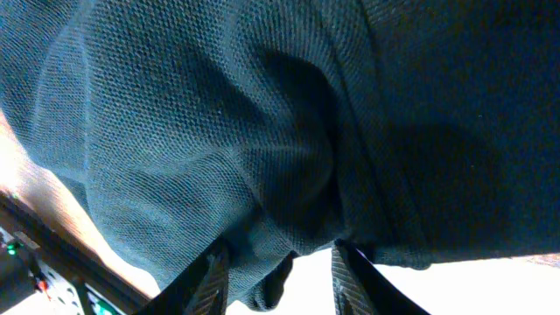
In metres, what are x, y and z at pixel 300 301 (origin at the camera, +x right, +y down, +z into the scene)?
(0.013, 0.081, 0.157)

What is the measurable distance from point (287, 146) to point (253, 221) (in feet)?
0.101

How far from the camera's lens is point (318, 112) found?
0.085m

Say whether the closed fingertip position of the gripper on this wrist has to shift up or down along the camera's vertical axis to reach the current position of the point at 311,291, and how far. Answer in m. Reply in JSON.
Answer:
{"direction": "down", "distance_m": 0.037}

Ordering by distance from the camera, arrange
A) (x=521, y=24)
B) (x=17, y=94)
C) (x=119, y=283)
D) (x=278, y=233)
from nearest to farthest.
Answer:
(x=521, y=24) < (x=278, y=233) < (x=17, y=94) < (x=119, y=283)

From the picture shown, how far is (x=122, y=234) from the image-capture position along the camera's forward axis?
0.112 m

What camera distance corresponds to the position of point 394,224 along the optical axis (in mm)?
93

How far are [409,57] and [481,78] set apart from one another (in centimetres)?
1.9

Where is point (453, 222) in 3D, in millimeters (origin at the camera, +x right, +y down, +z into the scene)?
(56, 21, 89)

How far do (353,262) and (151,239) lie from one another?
0.078 meters

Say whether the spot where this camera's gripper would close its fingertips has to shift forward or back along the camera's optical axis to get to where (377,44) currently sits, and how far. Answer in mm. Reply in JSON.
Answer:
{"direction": "back", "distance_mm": 17}

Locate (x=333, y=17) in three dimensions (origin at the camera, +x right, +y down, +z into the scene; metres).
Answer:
(0.015, -0.036, 0.074)

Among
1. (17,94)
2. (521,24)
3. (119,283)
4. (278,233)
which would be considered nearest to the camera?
(521,24)

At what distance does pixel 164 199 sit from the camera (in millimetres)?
99

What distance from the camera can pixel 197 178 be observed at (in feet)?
0.309

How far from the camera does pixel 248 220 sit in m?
0.096

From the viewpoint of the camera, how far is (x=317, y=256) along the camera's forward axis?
0.456ft

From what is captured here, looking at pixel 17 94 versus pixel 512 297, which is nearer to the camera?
pixel 512 297

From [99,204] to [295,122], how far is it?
8.3 centimetres

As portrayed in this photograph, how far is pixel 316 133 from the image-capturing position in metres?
0.083

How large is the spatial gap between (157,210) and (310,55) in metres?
0.074

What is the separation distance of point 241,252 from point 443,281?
3.15 inches

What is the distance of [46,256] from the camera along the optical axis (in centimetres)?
30.3

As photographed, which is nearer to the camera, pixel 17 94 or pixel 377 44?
pixel 377 44

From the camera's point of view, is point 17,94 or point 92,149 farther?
point 17,94

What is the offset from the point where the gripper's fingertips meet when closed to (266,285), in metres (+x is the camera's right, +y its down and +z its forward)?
(-0.004, 0.019, 0.024)

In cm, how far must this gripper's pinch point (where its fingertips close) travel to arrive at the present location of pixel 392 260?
3.9
